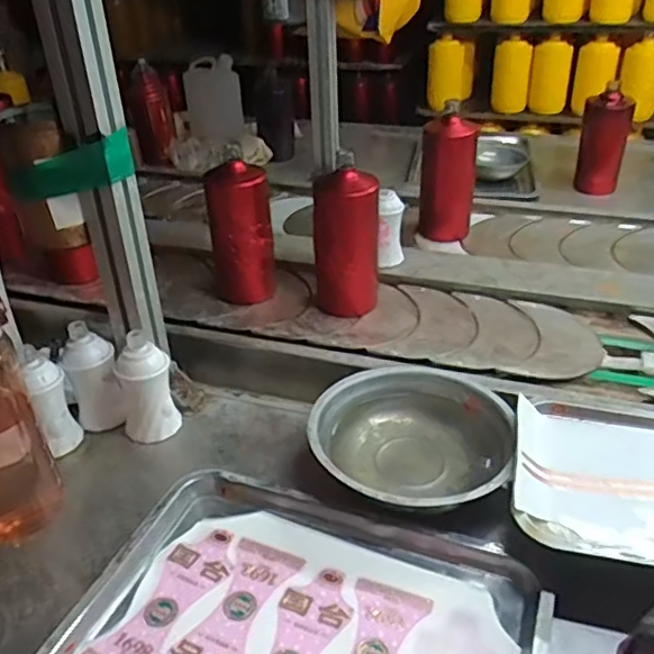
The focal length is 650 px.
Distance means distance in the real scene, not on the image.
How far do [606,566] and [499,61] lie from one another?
1.541m

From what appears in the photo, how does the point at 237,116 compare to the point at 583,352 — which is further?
the point at 237,116

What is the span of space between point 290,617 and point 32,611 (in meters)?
0.209

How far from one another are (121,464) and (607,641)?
471mm

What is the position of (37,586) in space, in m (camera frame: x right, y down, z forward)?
(-0.242, 0.217, 0.547)

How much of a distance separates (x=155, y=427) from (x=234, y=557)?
7.69 inches

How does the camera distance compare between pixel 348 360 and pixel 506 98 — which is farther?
pixel 506 98

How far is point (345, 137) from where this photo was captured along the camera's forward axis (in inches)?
70.10

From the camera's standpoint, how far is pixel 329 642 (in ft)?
1.624

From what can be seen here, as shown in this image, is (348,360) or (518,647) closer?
(518,647)

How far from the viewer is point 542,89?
173.2cm

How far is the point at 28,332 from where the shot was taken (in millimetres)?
887

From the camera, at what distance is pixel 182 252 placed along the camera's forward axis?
3.290 feet

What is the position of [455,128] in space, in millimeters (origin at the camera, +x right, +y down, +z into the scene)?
(197, -304, 999)

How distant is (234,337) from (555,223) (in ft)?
2.018

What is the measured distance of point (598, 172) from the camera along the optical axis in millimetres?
1297

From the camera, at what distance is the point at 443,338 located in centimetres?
82.4

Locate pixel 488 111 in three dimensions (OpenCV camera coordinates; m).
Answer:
(0.401, -0.536, 1.624)

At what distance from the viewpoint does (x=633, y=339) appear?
0.810m

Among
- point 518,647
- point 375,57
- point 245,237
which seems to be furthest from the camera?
point 375,57

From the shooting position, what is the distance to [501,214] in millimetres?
1123

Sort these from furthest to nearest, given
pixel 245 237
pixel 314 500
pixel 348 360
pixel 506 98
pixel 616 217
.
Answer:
pixel 506 98 > pixel 616 217 > pixel 245 237 > pixel 348 360 > pixel 314 500

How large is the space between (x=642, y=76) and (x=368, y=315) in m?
1.271
